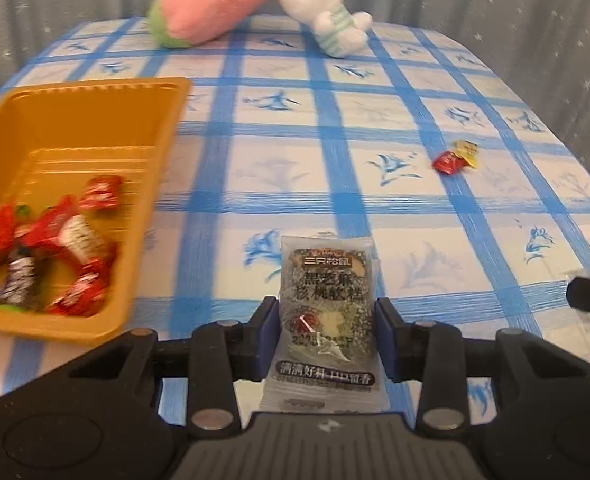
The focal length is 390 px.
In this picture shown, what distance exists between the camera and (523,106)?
0.508m

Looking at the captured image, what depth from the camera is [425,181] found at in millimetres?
370

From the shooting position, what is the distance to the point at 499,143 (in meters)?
0.430

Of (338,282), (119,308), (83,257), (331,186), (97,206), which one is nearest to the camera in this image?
(338,282)

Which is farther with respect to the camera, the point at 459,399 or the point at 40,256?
the point at 40,256

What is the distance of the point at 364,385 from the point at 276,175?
10.05 inches

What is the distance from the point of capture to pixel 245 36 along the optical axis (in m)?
0.603

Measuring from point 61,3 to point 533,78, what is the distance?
50.13 inches

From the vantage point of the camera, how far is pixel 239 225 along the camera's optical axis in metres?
0.313

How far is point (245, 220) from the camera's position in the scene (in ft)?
1.040

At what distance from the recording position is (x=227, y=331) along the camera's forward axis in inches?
4.00

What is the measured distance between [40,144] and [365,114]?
0.373m

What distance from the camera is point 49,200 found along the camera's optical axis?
31.2 centimetres

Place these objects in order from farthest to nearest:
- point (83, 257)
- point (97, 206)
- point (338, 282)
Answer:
point (97, 206)
point (83, 257)
point (338, 282)

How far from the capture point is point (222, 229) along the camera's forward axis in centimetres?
30.9

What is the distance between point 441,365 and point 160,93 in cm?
35.2

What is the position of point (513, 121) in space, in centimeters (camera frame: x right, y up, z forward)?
(30.2, 16.2, 47.1)

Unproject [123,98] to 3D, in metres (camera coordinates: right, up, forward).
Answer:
(-0.170, 0.134, 0.341)

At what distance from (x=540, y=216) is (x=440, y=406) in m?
0.363

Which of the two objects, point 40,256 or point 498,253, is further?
point 498,253

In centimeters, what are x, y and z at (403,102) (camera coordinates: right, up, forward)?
(13.8, 17.7, 47.4)

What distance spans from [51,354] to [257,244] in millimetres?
174

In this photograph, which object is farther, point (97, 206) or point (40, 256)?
point (97, 206)
